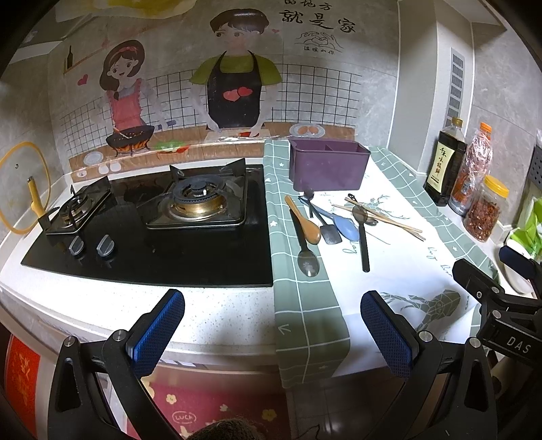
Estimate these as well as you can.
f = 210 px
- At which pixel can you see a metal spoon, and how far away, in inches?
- (307, 257), 12.5 in
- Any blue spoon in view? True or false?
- true
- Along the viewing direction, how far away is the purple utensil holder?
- 17.4 in
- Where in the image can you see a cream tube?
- not in view
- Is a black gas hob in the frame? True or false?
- true
